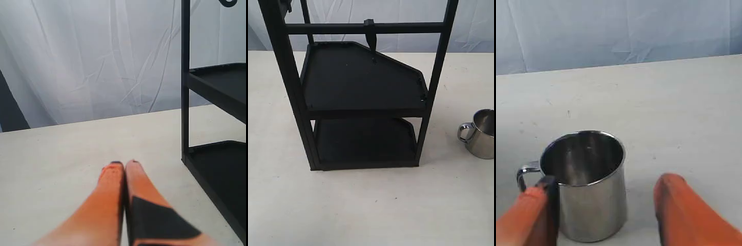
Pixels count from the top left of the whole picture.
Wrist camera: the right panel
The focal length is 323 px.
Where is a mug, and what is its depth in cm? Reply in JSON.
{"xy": [585, 185], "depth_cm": 28.0}
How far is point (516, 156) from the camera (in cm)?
45.5
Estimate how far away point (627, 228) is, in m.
0.34
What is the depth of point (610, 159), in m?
0.35
